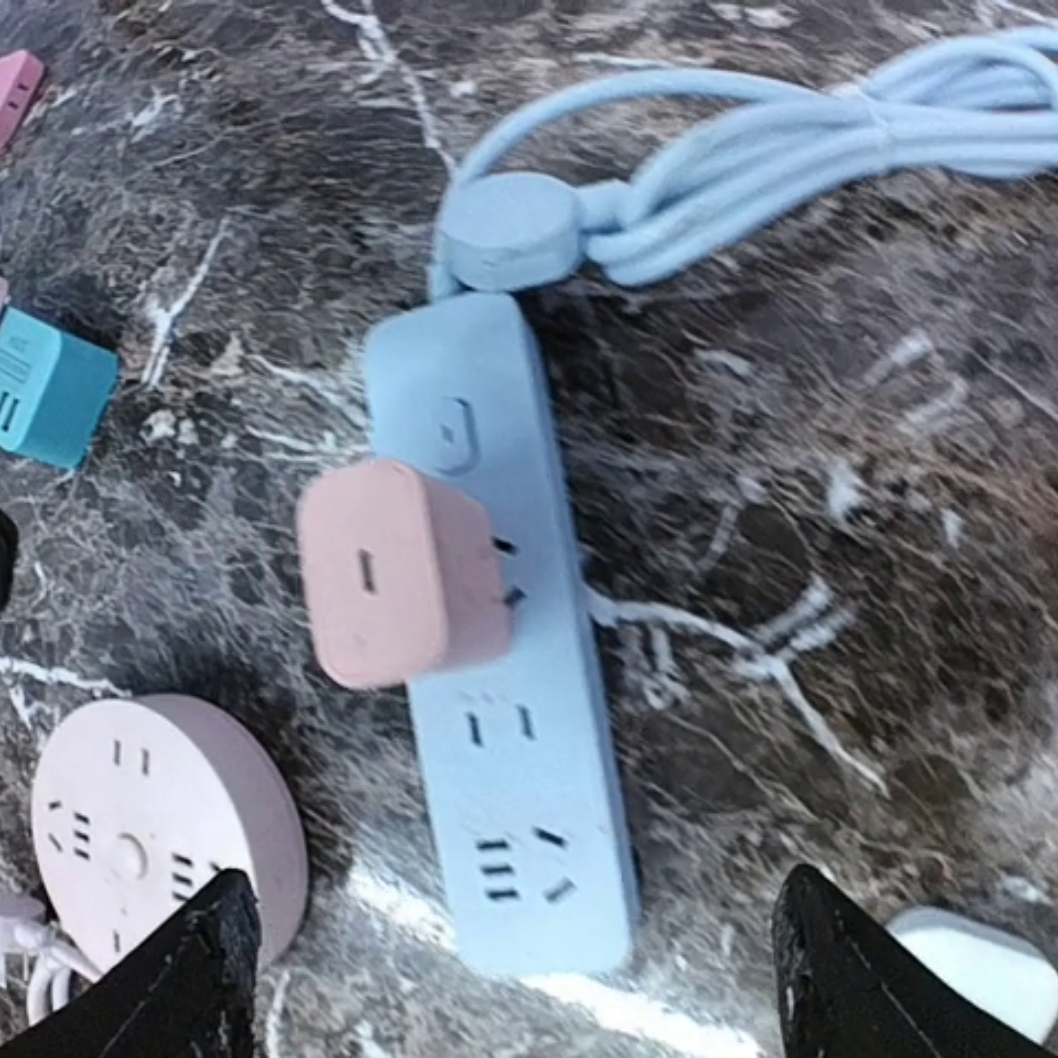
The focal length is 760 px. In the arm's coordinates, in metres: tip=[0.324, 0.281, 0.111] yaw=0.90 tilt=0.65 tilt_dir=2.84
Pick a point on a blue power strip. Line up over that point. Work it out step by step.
Blue power strip: pixel (530, 761)
Spot straight below the gripper: (602, 807)
Error right in the picture ≈ -0.017 m
Error up in the picture ≈ 0.011 m
Picture right, in the arm's axes = (cos(yaw), sin(yaw)) = (cos(0.90), sin(0.90)) = (0.622, 0.783)
Picture up, in the arm's axes = (-sin(yaw), cos(yaw)) = (-0.783, 0.622)
Move = error right × picture right + error up × picture up = -0.017 × (0.622, 0.783) + 0.011 × (-0.783, 0.622) = (-0.019, -0.006) m
Target = tip + move = (0.324, 0.281) + (-0.019, -0.006) = (0.305, 0.275) m
Length of the move = √((-0.019)² + (-0.006)²) = 0.01992 m
Lined up before moving (within 0.02 m)? 0.01992 < 0.02, so yes
